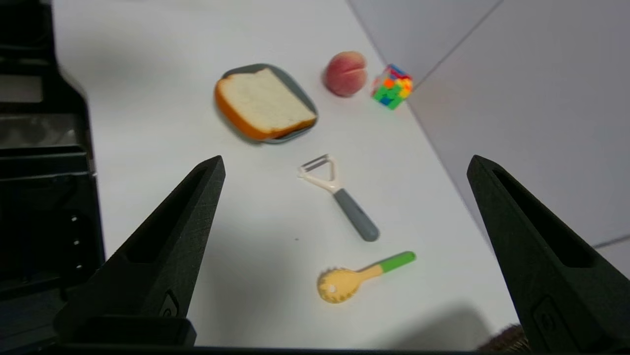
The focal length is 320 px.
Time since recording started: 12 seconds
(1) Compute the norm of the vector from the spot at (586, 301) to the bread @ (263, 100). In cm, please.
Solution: about 42.5 centimetres
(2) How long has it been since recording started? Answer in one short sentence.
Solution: It has been 12 seconds since recording started.
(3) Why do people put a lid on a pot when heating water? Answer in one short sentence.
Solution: A lid keeps the heat in so the water boils sooner.
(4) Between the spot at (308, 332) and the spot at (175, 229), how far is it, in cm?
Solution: about 31.7 centimetres
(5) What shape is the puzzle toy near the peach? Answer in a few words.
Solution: A cube.
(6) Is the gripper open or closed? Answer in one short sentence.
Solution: The gripper is open.
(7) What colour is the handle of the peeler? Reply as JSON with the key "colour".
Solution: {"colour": "grey"}
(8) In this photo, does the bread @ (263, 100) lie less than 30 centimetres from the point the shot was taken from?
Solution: no
